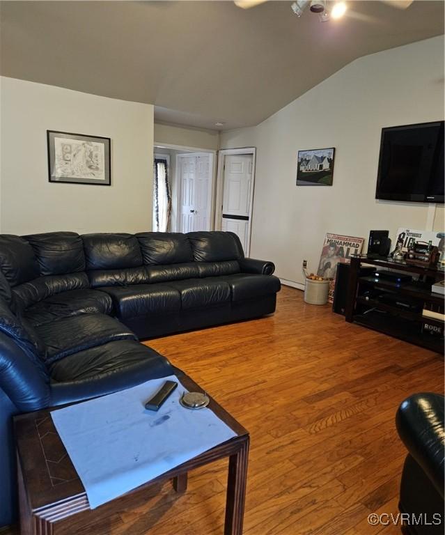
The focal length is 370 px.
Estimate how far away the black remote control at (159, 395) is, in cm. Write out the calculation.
Edge pixels: (175, 381), (148, 410)
Real span parallel to the image plane: about 15.3 cm
Span in the image = sqrt((175 - 148)^2 + (410 - 381)^2) = 40 px
Depth = focal length * real span / span in the image = 370 * 15.3 / 40 = 141.5 cm
